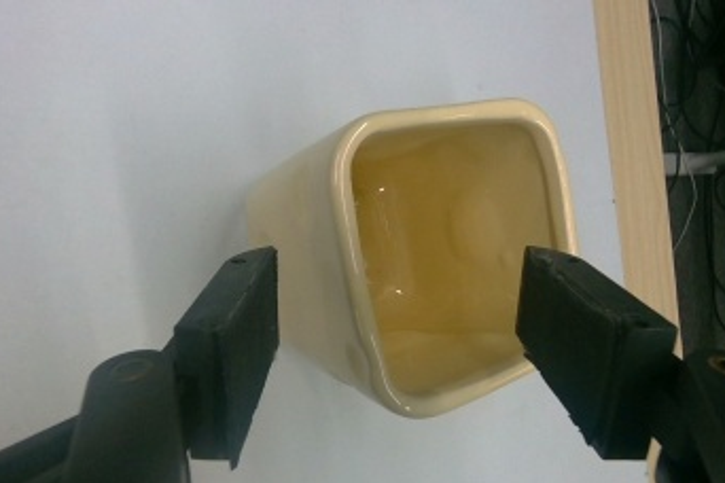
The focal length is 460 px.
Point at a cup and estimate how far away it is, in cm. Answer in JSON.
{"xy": [399, 215], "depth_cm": 23.0}
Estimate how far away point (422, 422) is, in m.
0.252
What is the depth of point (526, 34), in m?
0.292
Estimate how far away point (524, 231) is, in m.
0.161
